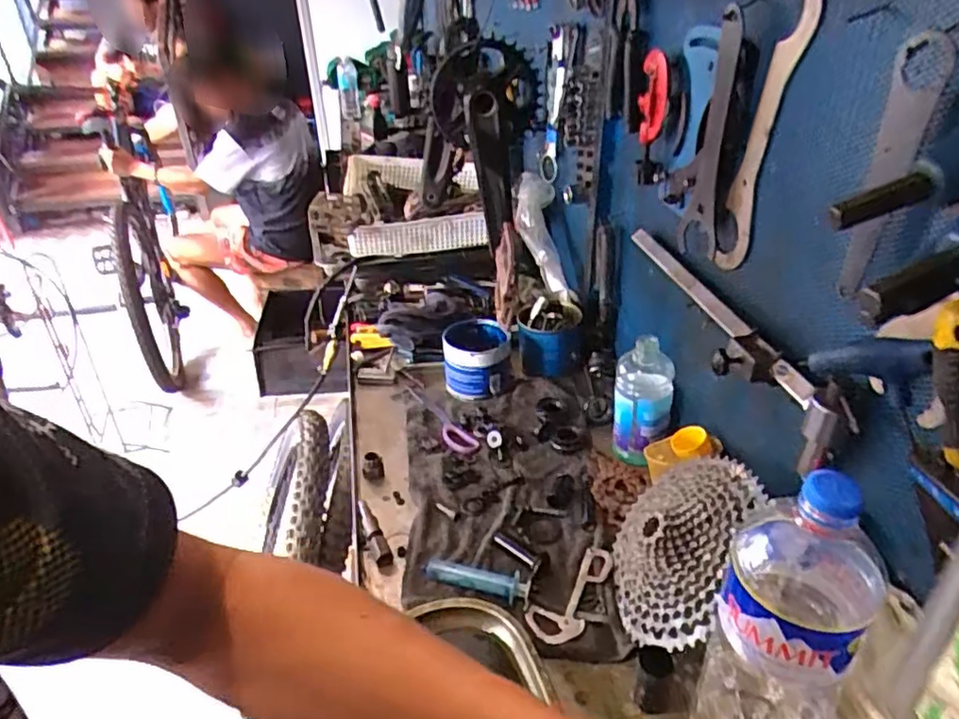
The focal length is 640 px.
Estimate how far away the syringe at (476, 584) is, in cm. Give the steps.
Opposite edges: (426, 563), (526, 596)
True size ≈ 11.2 cm
Size in pixels = √((526 − 426)² + (596 − 563)²) = 105 px
Distance = focal length × true size ÷ size in pixels = 640 × 11.2 ÷ 105 = 68.3 cm
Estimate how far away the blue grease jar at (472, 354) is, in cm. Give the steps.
Opposite edges: (475, 318), (475, 401)
True size ≈ 12.7 cm
Size in pixels = 401 − 318 = 83 px
Distance = focal length × true size ÷ size in pixels = 640 × 12.7 ÷ 83 = 97.9 cm
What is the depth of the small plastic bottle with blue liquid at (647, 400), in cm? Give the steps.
Opposite edges: (646, 335), (640, 466)
True size ≈ 16.8 cm
Size in pixels = √((646 − 640)² + (466 − 335)²) = 131 px
Distance = focal length × true size ÷ size in pixels = 640 × 16.8 ÷ 131 = 82.1 cm
